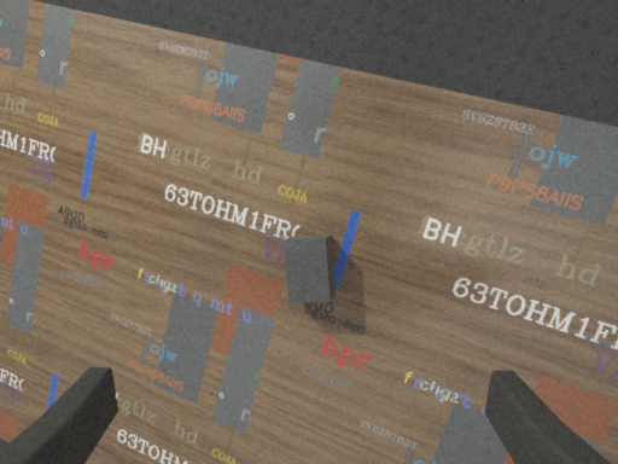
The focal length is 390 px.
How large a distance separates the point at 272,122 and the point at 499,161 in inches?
4.84

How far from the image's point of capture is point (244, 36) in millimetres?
223

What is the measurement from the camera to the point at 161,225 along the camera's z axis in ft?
0.827

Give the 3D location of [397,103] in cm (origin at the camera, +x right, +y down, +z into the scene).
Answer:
(4.7, -6.7, 20.4)

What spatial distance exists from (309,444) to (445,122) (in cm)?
20.4

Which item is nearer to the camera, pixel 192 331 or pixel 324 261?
pixel 324 261

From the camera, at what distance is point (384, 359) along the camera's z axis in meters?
0.222

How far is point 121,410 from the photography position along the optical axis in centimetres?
27.9

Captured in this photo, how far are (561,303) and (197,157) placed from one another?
21.6 centimetres

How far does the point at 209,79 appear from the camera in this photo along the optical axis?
0.231 metres

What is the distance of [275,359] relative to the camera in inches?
9.49

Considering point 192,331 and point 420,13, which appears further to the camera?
point 192,331

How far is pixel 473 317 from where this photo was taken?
0.678 ft

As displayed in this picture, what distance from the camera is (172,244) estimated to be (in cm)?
25.2

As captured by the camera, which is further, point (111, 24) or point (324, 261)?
point (111, 24)

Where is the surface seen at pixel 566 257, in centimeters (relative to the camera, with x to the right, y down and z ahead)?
(12.7, 1.3, 19.2)

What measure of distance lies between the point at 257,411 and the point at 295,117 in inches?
7.20
